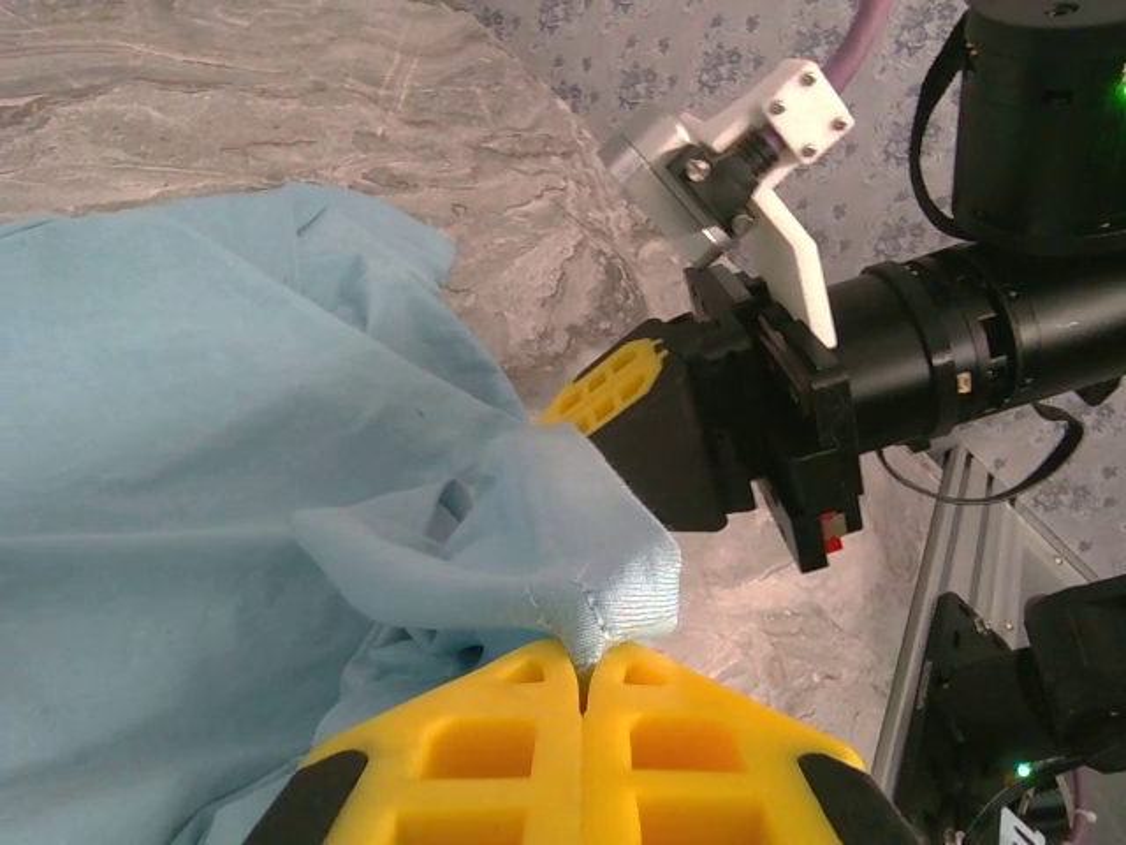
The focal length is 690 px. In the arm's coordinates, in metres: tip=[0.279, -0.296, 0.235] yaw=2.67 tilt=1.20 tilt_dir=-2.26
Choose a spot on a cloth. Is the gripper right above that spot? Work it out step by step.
Cloth: at (201, 465)
Going straight down, the gripper lands at: (581, 683)
Gap right in the picture ≈ -0.076 m
Gap up in the picture ≈ 0.142 m
Picture right, in the arm's axes = (cos(yaw), sin(yaw)) = (cos(2.67), sin(2.67)) = (-0.891, 0.454)
Picture up, in the arm's axes = (-sin(yaw), cos(yaw)) = (-0.454, -0.891)
Move = gap right * picture right + gap up * picture up = -0.076 * (-0.891, 0.454) + 0.142 * (-0.454, -0.891) = (0.003, -0.161) m
Goal = tip + move = (0.279, -0.296) + (0.003, -0.161) = (0.282, -0.457) m
Distance to move = sqrt(0.003^2 + (-0.161)^2) = 0.161 m
Lined up (within 0.02 m)? 0.161 >= 0.02, so no
